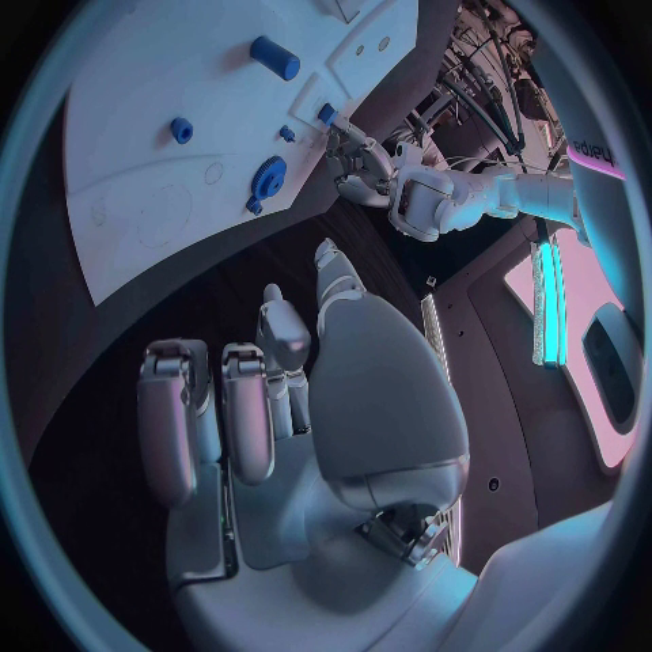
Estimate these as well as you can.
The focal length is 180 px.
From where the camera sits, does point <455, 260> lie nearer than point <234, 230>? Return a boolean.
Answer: false
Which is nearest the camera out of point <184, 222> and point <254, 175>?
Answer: point <184, 222>
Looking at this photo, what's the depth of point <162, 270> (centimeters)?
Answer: approximately 18.7 centimetres
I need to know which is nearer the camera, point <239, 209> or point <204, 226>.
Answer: point <204, 226>
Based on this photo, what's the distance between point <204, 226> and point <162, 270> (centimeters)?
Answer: approximately 7.6 centimetres
